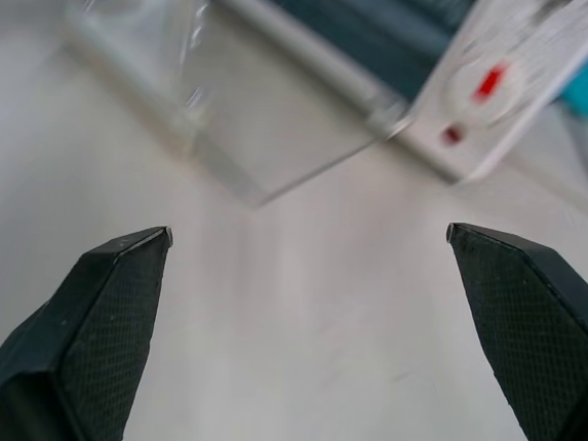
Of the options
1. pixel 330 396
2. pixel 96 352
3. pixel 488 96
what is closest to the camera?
pixel 96 352

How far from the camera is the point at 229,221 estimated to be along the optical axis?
23.4 cm

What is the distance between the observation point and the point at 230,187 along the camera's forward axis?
25.0cm

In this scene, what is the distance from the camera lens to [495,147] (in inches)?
9.83

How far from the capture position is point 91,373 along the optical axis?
6.3cm

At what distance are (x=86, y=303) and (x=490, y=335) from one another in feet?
0.254

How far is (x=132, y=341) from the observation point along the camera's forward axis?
0.256 ft

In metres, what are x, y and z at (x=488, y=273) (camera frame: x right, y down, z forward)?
(0.041, 0.011, 0.086)

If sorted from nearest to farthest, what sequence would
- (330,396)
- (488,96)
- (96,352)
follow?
(96,352) → (330,396) → (488,96)

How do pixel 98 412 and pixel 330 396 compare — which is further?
pixel 330 396

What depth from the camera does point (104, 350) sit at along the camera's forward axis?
6.7cm

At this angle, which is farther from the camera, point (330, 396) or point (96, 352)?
point (330, 396)

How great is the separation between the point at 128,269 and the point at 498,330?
7.4 centimetres

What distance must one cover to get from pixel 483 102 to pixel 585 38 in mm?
58

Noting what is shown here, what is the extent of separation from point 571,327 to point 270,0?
0.323 meters

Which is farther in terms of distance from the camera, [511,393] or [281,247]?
[281,247]

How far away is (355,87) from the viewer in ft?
0.938

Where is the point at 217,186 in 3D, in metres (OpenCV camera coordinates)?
(-0.047, -0.021, 0.248)

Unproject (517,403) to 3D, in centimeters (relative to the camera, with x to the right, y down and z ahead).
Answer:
(4.1, 3.4, 7.5)

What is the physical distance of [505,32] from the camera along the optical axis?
0.225m

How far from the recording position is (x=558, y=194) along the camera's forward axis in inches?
12.70

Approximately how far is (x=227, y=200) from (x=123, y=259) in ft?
0.555
